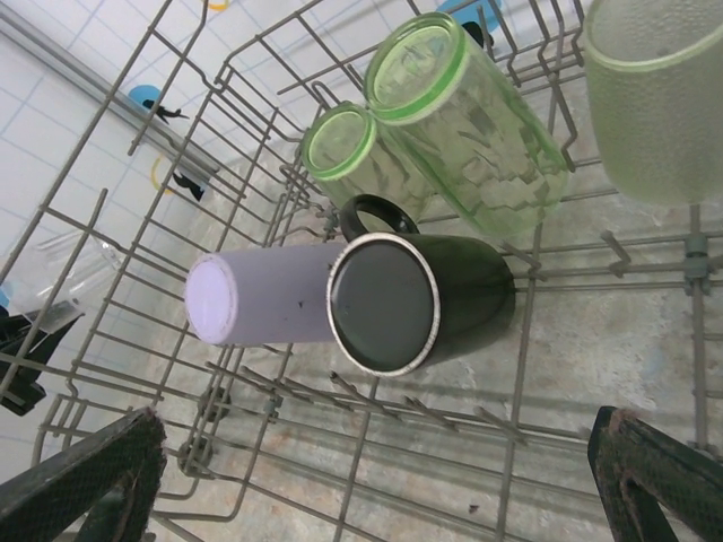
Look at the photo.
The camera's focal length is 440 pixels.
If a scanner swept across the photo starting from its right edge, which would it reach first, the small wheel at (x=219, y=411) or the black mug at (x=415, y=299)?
the black mug

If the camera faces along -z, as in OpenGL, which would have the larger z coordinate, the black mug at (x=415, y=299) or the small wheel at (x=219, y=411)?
the black mug

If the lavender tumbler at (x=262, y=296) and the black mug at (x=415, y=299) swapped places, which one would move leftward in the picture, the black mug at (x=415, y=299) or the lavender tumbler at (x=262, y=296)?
the black mug

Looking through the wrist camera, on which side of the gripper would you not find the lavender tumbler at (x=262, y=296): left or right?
right

